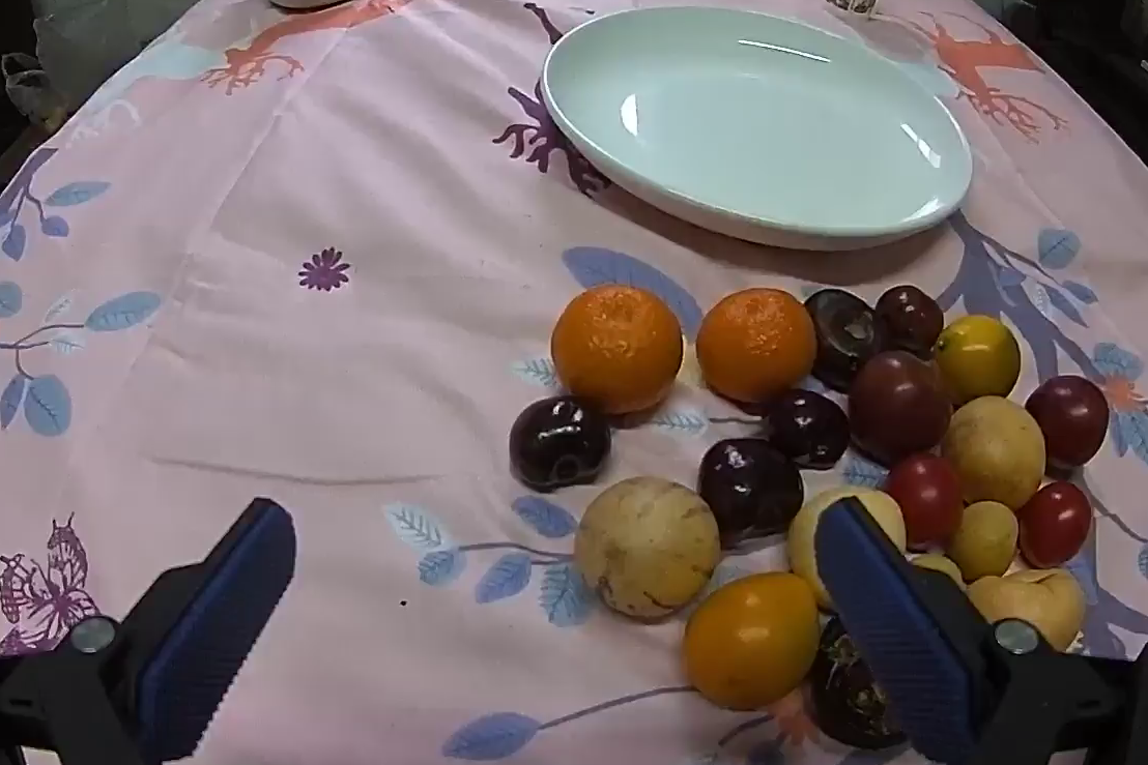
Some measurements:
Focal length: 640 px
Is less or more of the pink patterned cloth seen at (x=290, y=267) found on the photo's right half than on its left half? less
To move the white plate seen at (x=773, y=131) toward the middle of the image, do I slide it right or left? left
